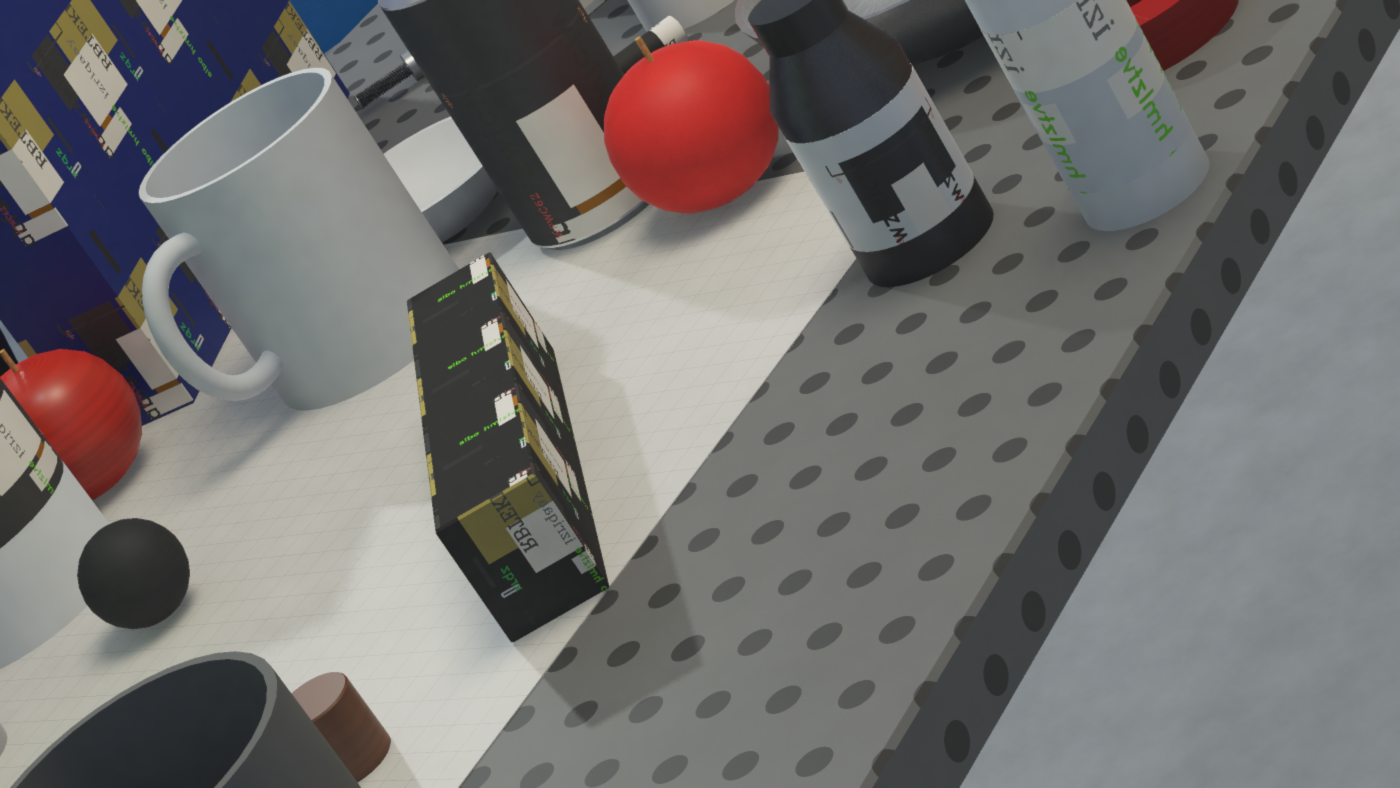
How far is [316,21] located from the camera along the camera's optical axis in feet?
13.21

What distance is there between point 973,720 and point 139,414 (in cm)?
51.6

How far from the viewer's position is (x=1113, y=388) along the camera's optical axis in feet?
2.92

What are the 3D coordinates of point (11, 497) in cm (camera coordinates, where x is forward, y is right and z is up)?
(113.1, -25.5, -3.8)

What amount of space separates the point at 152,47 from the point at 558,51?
0.27m

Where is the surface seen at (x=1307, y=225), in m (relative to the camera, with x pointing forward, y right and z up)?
(2.282, 0.454, 0.126)

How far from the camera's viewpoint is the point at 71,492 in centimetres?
116.0

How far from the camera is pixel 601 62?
1.17 meters

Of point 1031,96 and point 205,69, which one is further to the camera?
point 205,69

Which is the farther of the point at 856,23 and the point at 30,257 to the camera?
the point at 30,257

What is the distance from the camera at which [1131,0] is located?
108.9cm

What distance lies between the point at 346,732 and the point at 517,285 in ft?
1.02

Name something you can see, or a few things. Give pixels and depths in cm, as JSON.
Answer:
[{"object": "bolt", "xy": [390, 80], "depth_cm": 147.3}, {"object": "box", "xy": [502, 451], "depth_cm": 95.1}]

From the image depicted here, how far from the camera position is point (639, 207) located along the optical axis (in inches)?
46.62

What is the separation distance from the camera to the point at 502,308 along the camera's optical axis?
105.2cm

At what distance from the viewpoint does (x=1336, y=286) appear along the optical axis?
218.7 cm

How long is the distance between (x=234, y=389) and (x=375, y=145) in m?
0.11

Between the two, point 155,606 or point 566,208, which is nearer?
point 155,606
